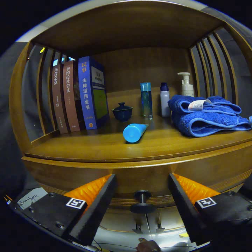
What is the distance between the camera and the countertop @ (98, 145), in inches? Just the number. 8.2
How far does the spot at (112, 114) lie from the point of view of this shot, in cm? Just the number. 51.8
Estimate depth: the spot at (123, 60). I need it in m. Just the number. 0.452
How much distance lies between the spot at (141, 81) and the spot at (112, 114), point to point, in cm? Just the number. 21.2
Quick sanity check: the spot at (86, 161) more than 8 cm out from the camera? yep
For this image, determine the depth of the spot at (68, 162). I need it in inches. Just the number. 6.2
